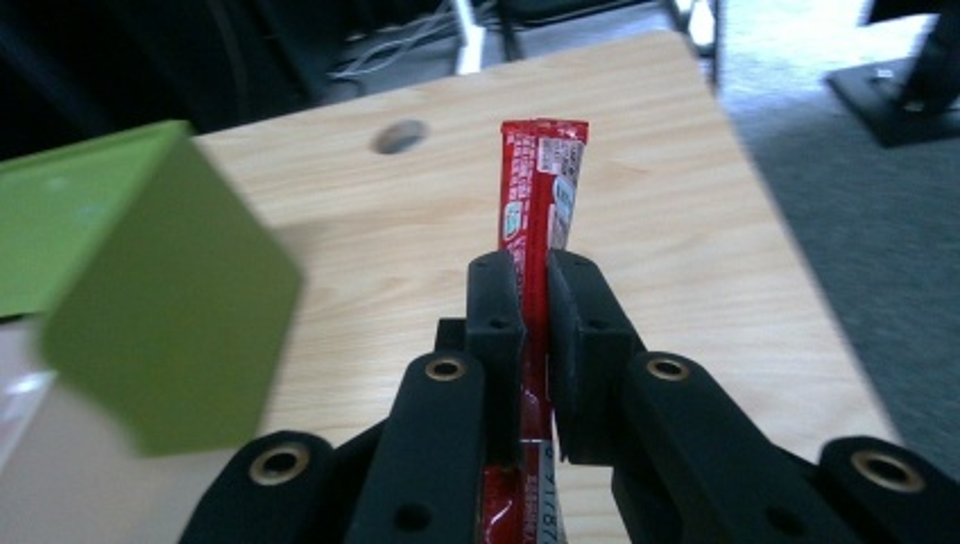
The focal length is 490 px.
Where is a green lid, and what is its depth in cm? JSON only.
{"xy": [146, 295], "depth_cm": 21.1}
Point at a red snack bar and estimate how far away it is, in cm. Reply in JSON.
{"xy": [537, 214], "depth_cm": 10.9}
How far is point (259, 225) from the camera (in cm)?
29.6
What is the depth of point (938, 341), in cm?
76.0
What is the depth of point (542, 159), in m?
0.11
